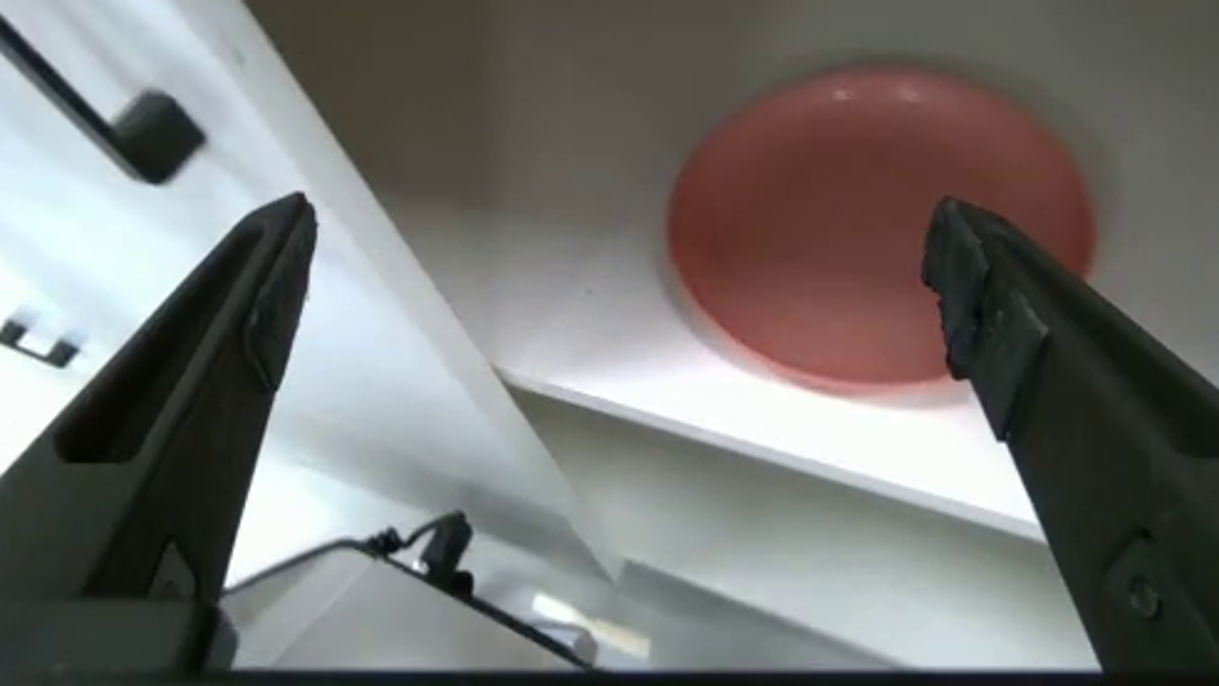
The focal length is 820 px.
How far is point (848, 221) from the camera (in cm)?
33.4
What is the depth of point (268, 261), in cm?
10.5
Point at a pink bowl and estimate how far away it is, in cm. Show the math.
Pixel: (816, 179)
Edge pixels: (722, 329), (1023, 111)
Apparent span = sqrt((1023 - 722)^2 + (329 - 111)^2) = 372 px
Physical span ≈ 15.0 cm
Distance = focal length * physical span / apparent span = 820 * 15.0 / 372 = 33.1 cm
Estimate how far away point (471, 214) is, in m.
0.414
